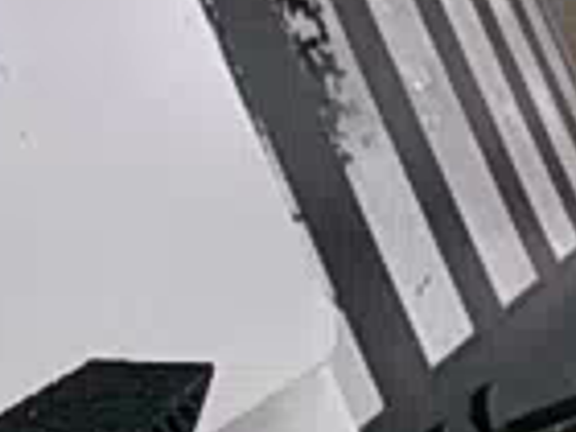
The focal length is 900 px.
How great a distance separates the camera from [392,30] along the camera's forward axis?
3.34 m

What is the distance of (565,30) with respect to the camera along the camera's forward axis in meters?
6.59

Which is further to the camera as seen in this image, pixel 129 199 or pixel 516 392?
pixel 516 392

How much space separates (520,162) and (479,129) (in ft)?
1.47

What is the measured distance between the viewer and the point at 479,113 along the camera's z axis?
12.564 ft

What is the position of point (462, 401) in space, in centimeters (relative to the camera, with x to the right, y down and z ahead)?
(50.2, 53.2, 257.9)

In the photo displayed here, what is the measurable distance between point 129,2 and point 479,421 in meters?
2.22

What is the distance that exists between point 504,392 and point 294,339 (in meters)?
2.38

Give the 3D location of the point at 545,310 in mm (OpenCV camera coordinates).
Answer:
(1023, 390, 3517)

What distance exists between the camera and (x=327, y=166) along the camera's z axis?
2465 millimetres

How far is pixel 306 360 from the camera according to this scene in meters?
0.62

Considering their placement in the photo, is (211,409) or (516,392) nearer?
(211,409)

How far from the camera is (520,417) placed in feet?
8.74

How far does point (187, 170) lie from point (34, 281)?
15.3 centimetres

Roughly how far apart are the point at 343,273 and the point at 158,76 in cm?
172.5

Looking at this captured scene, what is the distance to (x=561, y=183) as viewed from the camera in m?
4.56

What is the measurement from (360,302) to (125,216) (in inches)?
71.71

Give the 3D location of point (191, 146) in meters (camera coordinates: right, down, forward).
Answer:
(-0.059, -0.047, 0.616)

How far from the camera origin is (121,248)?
1.733 ft

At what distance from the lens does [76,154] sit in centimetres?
53.0
